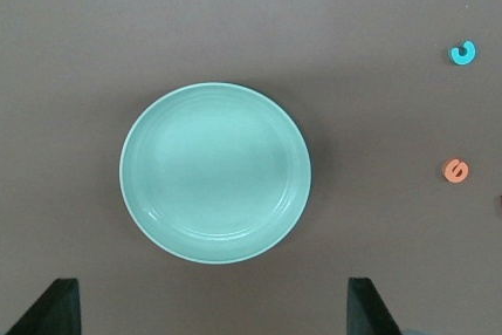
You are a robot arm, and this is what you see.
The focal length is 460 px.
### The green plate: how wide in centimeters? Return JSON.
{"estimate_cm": 19.7}

